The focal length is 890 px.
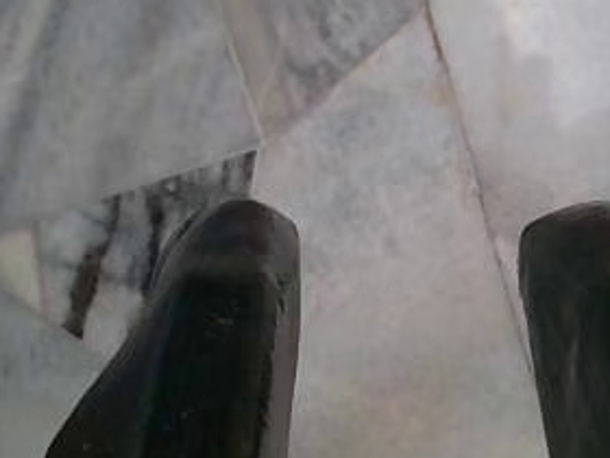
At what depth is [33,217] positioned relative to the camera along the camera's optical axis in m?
0.71

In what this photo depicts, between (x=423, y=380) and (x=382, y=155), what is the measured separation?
0.17 metres

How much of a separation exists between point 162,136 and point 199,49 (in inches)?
2.83

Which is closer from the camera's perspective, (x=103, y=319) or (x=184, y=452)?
(x=184, y=452)

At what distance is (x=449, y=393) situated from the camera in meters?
0.65

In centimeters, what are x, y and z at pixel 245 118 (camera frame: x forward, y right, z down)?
(65.2, -4.4, -8.1)

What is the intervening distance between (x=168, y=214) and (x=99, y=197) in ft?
0.19

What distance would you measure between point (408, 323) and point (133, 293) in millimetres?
216

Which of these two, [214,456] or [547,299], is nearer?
[214,456]

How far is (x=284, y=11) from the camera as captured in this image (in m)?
0.63

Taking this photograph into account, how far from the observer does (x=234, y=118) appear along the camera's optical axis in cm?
65.4

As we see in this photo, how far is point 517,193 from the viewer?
2.009 feet

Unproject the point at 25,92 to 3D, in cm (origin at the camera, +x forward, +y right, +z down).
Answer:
(69.5, -21.8, -10.7)

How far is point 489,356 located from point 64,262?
33.8cm

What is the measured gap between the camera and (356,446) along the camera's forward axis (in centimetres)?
67.5

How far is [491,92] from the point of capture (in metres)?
0.60

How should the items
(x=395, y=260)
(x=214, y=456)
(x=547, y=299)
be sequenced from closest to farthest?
(x=214, y=456) < (x=547, y=299) < (x=395, y=260)

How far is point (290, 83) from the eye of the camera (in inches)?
25.16

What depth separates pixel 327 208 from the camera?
0.65 m

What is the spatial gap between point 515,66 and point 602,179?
0.323 ft

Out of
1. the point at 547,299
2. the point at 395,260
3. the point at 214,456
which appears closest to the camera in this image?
the point at 214,456

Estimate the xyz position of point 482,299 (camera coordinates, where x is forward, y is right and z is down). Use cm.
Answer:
(63.1, 12.8, 5.1)
